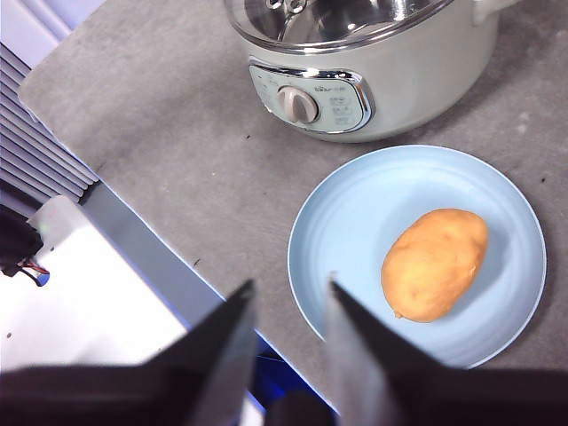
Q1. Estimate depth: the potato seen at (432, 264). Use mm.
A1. The potato seen at (432, 264) sits 278 millimetres from the camera.

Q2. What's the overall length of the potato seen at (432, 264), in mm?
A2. In the real world, the longest dimension of the potato seen at (432, 264) is about 93 millimetres.

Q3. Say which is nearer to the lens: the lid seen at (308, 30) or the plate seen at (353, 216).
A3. Out of the lid seen at (308, 30) and the plate seen at (353, 216), closest to the camera is the plate.

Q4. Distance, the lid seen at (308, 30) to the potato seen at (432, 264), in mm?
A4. The segment joining the lid seen at (308, 30) and the potato seen at (432, 264) has a length of 301 millimetres.

